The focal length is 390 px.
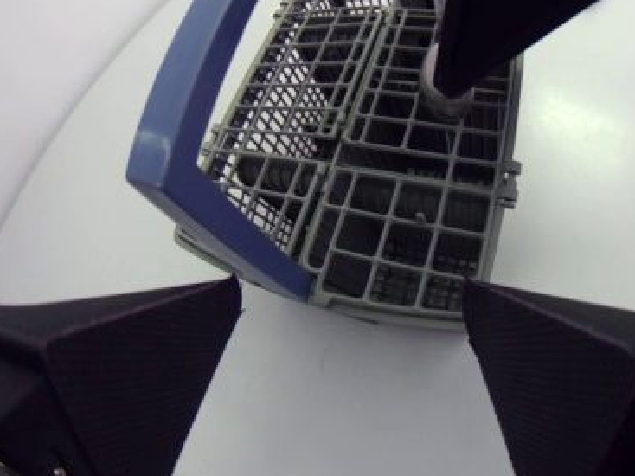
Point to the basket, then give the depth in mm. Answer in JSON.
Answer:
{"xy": [346, 165], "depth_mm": 172}

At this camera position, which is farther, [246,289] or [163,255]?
[163,255]

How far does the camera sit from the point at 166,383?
0.072 metres

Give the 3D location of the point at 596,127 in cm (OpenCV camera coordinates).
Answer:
(21.1, -7.9, 23.4)

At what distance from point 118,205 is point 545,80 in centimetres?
44.5

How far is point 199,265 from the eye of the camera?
333mm

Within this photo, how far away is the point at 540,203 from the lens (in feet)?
0.786

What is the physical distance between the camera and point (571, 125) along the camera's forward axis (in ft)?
0.797

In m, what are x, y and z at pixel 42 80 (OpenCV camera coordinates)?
(-0.448, -0.226, 0.474)

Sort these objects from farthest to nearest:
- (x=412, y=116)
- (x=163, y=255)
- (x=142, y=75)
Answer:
(x=142, y=75)
(x=163, y=255)
(x=412, y=116)

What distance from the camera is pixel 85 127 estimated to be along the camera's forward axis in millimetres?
494

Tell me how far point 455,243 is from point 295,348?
163 mm

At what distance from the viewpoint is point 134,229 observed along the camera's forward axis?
0.381 meters

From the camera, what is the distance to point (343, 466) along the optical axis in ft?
0.789

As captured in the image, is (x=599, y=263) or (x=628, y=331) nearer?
(x=628, y=331)

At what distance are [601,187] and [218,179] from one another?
0.827 ft

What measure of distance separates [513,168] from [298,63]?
5.12 inches

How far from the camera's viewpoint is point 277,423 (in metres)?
0.267
